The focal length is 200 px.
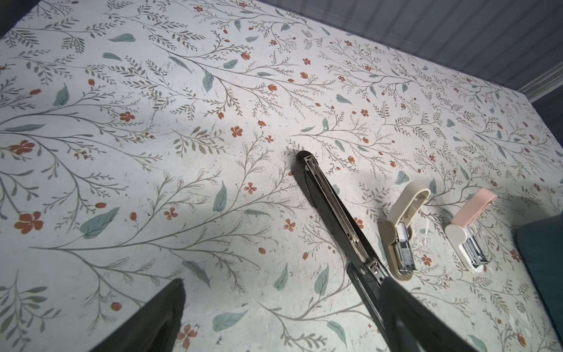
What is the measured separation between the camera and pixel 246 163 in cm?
25.2

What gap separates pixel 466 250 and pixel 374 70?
13.83 inches

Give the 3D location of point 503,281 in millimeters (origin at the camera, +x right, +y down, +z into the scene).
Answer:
(318, 142, 283)

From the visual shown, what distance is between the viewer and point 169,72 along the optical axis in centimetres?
28.0

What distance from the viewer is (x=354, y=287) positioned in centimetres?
22.4

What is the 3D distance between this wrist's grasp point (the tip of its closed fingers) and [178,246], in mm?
143

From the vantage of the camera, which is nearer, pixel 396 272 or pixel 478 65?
pixel 396 272

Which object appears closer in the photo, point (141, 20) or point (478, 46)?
point (141, 20)

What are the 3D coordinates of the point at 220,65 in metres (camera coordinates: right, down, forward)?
(-0.097, -0.163, 0.313)

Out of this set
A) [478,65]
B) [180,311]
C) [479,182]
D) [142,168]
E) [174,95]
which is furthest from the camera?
[478,65]

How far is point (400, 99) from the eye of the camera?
0.409 meters

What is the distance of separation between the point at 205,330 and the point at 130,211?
128 mm

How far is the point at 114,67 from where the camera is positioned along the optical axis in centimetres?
26.0

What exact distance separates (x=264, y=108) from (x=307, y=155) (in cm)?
10.5

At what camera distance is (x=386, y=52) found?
1.559ft

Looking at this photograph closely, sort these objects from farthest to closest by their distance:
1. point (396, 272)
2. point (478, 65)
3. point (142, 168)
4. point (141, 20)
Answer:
point (478, 65) > point (141, 20) > point (396, 272) > point (142, 168)

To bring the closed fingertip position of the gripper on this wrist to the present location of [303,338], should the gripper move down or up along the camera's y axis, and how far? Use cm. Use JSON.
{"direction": "down", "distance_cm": 9.5}

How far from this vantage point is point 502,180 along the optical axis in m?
0.386

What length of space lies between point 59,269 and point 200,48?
30.8cm

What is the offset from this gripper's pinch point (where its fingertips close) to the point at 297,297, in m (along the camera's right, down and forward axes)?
(0.017, 0.066, 0.109)

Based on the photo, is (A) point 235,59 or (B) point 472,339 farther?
(A) point 235,59

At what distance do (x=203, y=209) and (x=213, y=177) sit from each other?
37mm

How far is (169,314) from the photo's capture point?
81 mm

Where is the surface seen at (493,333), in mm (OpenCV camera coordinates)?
(262, 183, 244)

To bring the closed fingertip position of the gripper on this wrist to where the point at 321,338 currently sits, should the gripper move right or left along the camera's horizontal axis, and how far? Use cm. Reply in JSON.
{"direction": "right", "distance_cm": 4.0}

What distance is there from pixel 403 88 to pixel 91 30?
0.550 meters

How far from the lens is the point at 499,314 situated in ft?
0.847
